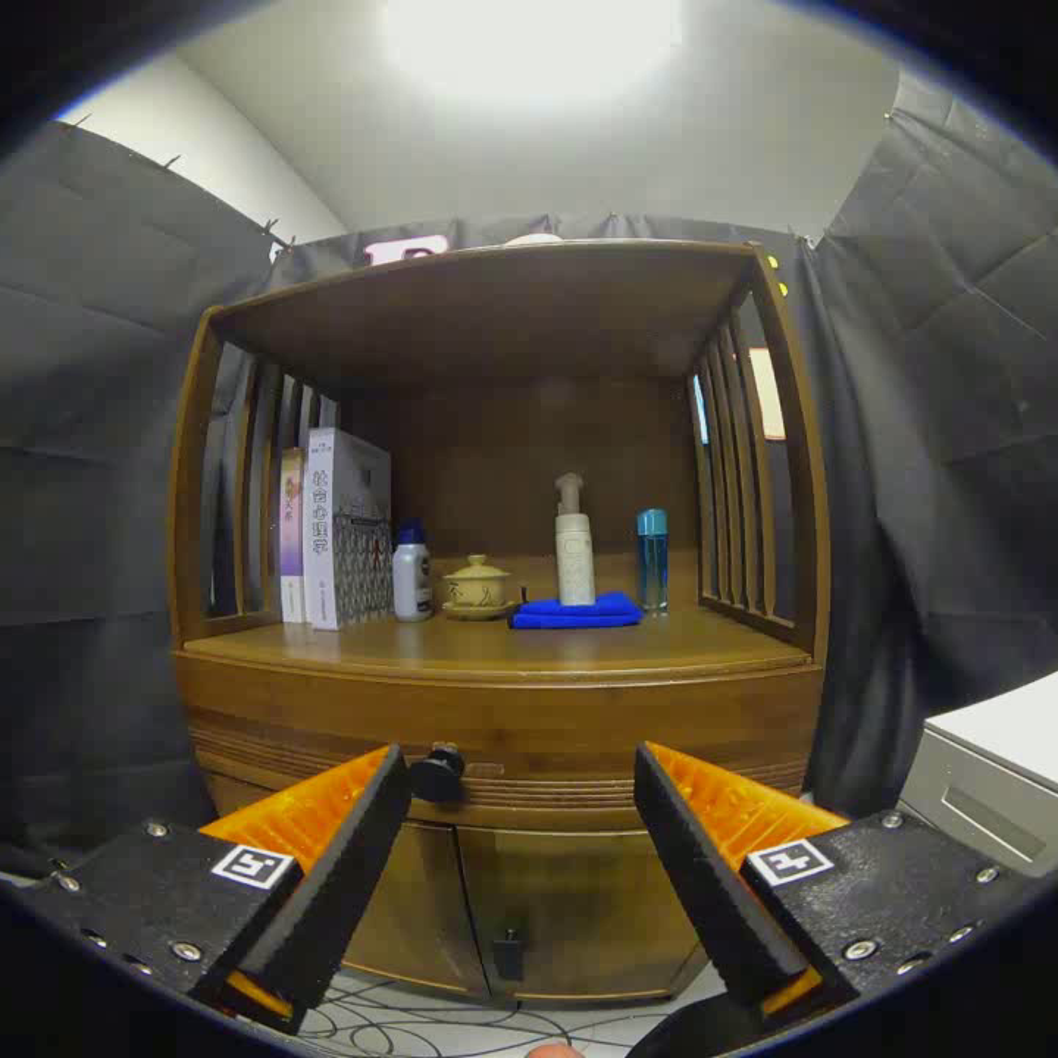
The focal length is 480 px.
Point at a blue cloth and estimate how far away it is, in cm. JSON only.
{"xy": [613, 612], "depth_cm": 48.4}
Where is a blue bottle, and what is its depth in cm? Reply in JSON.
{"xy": [653, 523], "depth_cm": 54.2}
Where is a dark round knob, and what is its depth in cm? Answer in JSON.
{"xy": [437, 773], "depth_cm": 28.7}
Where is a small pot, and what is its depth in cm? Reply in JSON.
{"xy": [482, 600], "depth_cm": 54.3}
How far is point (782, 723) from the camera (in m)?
0.28
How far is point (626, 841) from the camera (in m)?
0.29
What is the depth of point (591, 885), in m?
0.29
